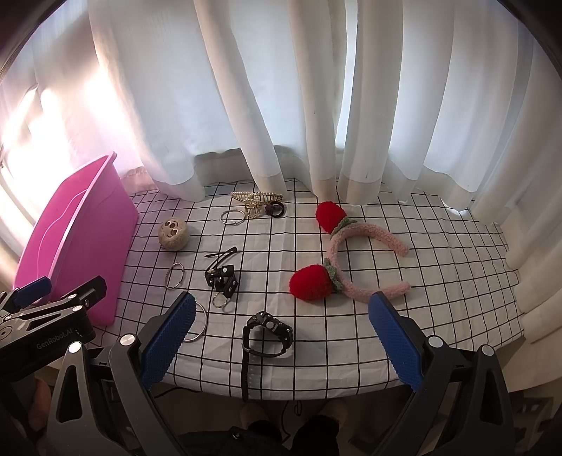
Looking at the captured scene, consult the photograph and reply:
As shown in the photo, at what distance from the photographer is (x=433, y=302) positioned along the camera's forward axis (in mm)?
303

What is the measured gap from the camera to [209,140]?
16.73 inches

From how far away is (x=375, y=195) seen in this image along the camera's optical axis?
425 mm

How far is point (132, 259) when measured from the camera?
0.40 m

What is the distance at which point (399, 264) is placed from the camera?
354mm

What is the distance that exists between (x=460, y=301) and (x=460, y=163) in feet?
0.98

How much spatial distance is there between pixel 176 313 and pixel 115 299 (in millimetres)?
386

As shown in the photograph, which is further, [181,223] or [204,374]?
[181,223]

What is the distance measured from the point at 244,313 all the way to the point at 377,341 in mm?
214

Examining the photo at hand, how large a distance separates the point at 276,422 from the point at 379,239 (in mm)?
939

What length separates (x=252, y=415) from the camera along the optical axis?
725 mm

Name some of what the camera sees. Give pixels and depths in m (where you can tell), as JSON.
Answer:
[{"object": "black watch", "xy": [268, 333]}, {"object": "pink strawberry headband", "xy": [333, 252], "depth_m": 0.344}]

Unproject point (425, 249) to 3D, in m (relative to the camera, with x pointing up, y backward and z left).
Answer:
(-0.020, -0.366, -0.289)

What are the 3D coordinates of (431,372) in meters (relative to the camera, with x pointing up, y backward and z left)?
(-0.045, -0.049, -0.050)

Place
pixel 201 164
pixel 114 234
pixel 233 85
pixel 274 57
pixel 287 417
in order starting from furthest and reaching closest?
pixel 287 417 > pixel 201 164 > pixel 114 234 > pixel 274 57 > pixel 233 85

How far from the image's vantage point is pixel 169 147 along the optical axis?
0.36 metres

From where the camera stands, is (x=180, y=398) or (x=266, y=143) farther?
(x=180, y=398)

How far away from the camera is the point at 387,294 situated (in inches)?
11.89
